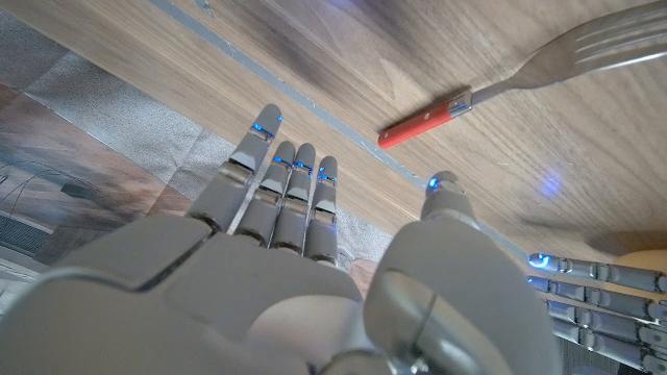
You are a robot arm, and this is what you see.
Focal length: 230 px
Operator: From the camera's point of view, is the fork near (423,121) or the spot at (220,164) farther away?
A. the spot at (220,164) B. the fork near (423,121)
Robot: A.
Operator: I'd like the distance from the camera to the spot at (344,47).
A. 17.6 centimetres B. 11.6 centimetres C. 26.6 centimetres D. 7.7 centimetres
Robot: A.
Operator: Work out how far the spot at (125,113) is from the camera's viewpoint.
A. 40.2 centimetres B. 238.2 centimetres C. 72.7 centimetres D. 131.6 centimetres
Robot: A.
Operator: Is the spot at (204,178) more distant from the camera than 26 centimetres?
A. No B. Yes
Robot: B.
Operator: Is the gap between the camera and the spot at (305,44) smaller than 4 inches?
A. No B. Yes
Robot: A.
